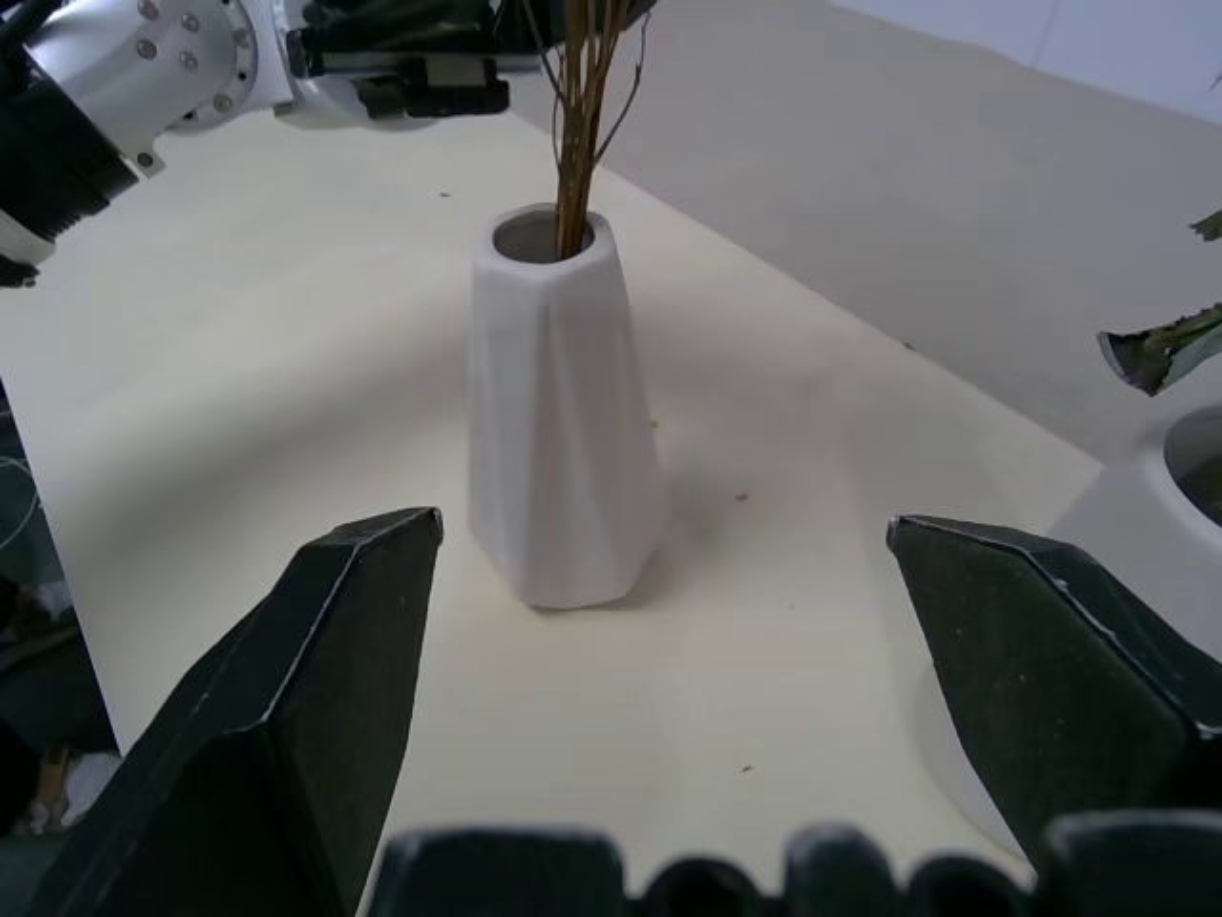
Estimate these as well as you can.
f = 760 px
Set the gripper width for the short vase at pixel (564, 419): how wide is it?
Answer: I'd put it at 5.8 centimetres.
